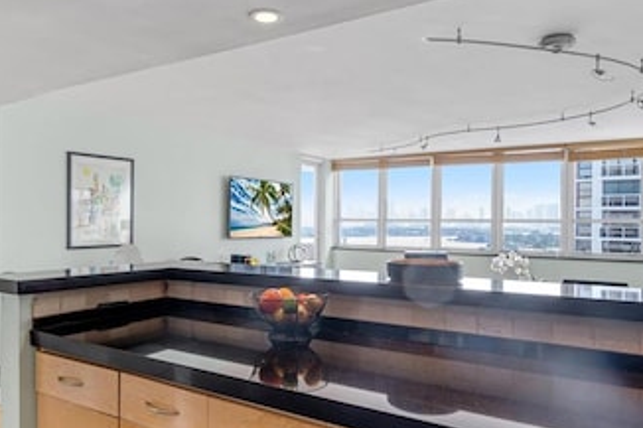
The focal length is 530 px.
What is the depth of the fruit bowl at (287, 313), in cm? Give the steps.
Endpoints: (256, 304), (326, 304)
Actual span ≈ 23.5 cm
Apparent span = 326 − 256 = 70 px
Depth = focal length × actual span / apparent span = 530 × 23.5 / 70 = 177.9 cm
